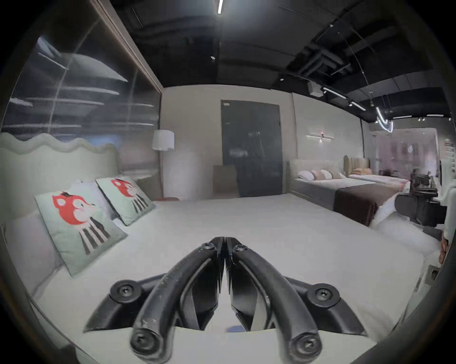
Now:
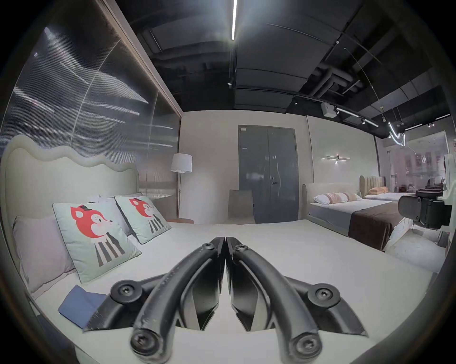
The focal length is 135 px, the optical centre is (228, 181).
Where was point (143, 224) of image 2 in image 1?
[126, 205]
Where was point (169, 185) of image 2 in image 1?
[151, 163]
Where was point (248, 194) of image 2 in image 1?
[232, 170]
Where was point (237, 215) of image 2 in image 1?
[221, 190]
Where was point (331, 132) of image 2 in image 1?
[317, 111]
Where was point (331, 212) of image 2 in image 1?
[315, 188]
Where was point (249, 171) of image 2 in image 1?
[232, 147]
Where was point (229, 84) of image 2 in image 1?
[213, 58]
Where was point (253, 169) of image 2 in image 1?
[236, 145]
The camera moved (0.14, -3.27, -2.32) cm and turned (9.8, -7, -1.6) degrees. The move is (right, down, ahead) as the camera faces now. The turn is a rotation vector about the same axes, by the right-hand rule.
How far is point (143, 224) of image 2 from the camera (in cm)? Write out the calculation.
Same point in image 1: (126, 205)
Lens distortion: too large to triangulate
Depth by eye: about 82.8 cm
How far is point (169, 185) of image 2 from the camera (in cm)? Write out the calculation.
Same point in image 1: (151, 163)
Lens distortion: too large to triangulate
Depth by eye: about 248.9 cm
